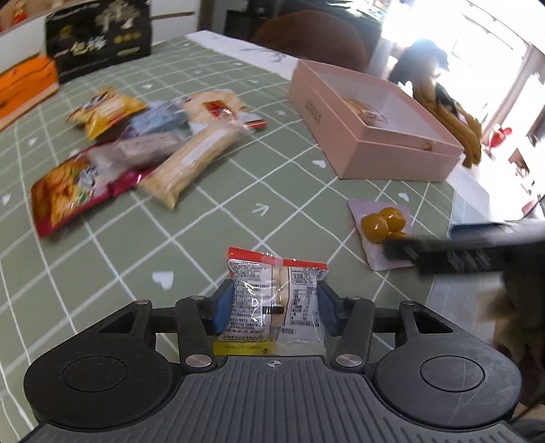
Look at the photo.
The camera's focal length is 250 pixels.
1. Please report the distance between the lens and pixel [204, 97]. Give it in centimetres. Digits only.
28.2
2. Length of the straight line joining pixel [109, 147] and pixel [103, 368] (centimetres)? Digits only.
20.1
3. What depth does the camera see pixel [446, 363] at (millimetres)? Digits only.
50
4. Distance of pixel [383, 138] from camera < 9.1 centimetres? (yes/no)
No
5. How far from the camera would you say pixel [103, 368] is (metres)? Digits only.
0.048
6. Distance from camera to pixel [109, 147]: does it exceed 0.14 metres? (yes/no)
Yes
